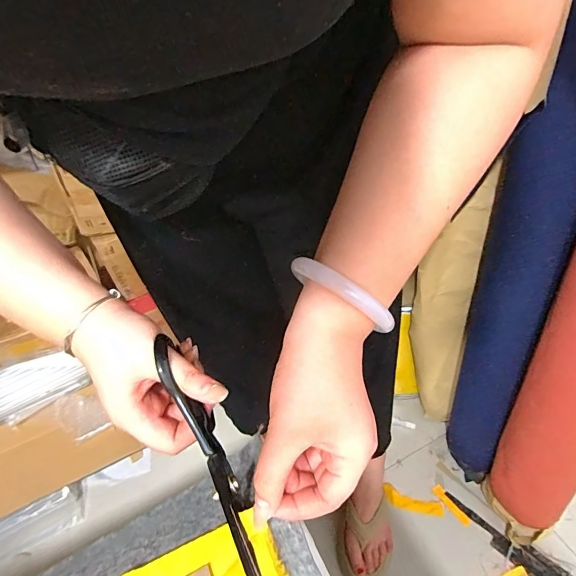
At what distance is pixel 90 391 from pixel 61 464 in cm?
45.0

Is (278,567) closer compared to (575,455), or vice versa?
(278,567)

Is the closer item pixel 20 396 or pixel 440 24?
pixel 440 24

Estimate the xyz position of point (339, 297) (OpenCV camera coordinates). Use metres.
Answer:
(0.034, 0.007, 0.254)

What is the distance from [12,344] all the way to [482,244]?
3.797 feet

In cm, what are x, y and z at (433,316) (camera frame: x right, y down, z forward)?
(34.1, 6.7, 90.4)

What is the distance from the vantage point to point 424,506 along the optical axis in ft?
2.982

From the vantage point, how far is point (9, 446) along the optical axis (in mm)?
1276

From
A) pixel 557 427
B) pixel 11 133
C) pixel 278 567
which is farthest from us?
pixel 557 427

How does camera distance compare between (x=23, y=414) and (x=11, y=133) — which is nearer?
(x=11, y=133)

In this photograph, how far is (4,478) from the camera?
1.211 m

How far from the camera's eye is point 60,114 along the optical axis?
1.108ft

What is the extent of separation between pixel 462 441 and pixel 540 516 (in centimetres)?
23.5

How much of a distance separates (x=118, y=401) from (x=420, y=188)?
262mm

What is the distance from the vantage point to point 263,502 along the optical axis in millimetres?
248

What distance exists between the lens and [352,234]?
0.259 m

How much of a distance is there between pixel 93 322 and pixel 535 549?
3.267 feet

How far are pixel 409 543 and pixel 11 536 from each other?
96.4 cm

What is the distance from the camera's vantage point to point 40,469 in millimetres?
1318

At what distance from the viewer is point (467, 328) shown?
859 millimetres

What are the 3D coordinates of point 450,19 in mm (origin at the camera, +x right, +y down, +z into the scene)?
(96, -156, 235)

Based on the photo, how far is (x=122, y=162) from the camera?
1.144ft

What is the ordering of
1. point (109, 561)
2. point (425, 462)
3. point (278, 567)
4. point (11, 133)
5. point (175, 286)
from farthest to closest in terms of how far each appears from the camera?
point (425, 462) → point (175, 286) → point (11, 133) → point (109, 561) → point (278, 567)
